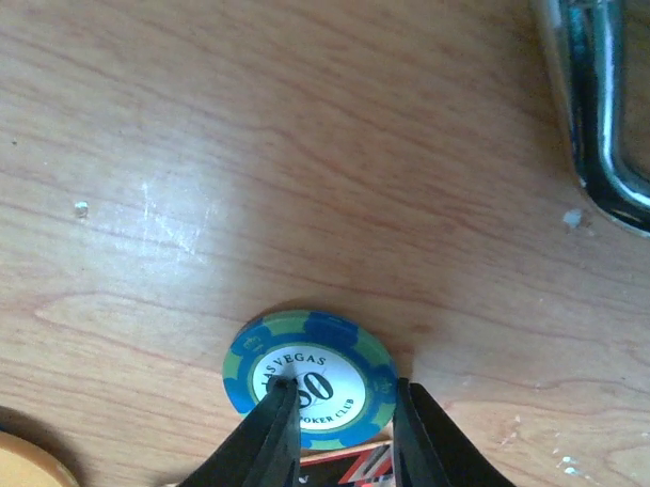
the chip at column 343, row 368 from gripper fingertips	0.5 inches
